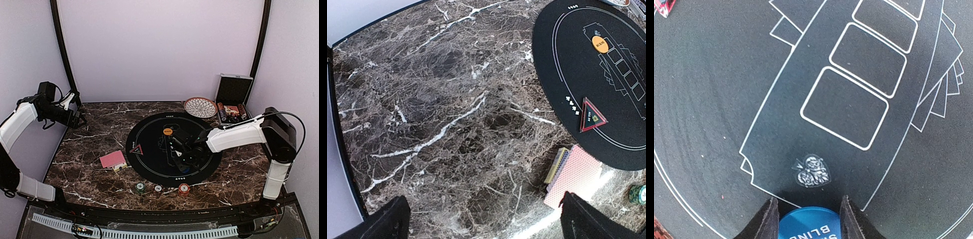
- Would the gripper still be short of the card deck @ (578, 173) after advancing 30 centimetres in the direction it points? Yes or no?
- no
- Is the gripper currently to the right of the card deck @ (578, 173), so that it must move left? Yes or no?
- no
